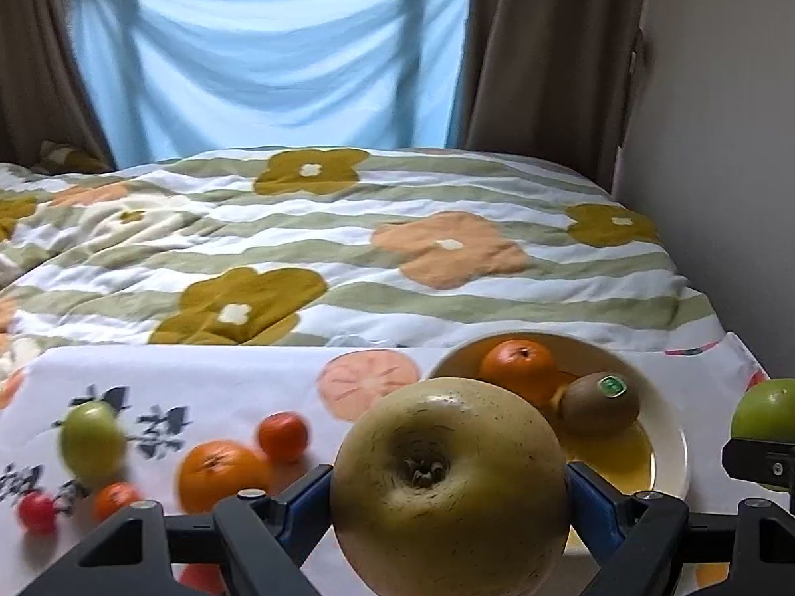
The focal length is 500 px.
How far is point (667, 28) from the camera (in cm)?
103.9
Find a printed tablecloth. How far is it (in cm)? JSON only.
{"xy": [195, 379], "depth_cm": 37.1}
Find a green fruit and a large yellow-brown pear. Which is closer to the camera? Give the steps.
Green fruit: pixel (92, 438), depth ≈ 26.4 cm
Large yellow-brown pear: pixel (451, 492), depth ≈ 11.0 cm
Depths: 11.0 < 26.4
Answer: large yellow-brown pear
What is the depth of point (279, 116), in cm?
139.0
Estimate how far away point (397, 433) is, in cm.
12.0
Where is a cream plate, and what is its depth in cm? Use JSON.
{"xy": [670, 432], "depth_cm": 34.5}
